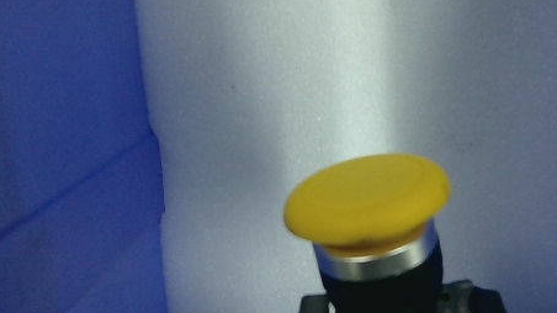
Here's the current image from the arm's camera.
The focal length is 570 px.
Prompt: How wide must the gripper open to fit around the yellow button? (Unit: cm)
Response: It's about 4.1 cm across.

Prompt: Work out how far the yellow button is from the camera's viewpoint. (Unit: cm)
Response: It's about 13.6 cm away.

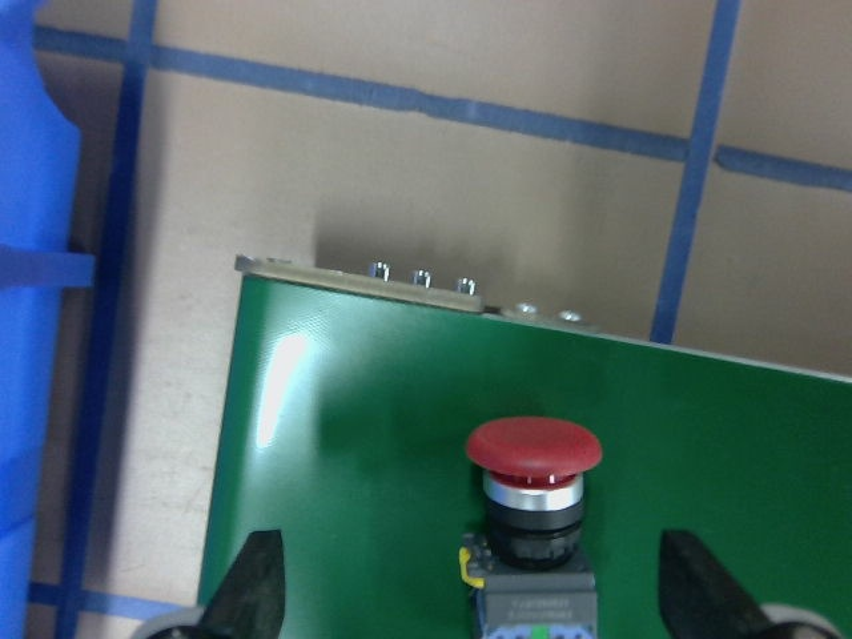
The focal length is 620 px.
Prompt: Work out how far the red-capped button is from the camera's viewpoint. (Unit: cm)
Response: It's about 18.9 cm away.

